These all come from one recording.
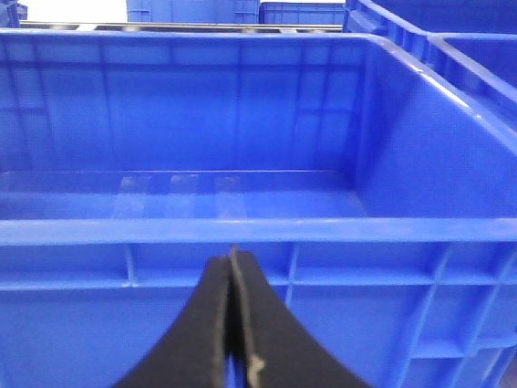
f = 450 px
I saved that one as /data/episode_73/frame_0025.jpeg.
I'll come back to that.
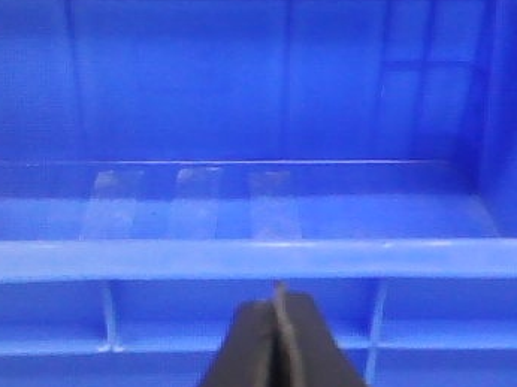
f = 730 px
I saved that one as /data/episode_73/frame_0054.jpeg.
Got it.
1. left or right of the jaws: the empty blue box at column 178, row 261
left
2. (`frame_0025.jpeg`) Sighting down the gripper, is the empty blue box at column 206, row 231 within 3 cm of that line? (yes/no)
yes
